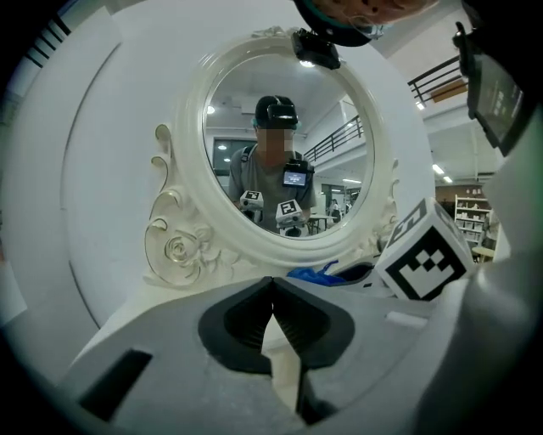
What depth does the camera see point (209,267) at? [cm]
22.1
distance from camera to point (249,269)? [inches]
9.4
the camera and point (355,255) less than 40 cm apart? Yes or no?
Yes
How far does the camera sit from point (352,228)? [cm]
28.7
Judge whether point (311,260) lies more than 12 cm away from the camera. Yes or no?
Yes
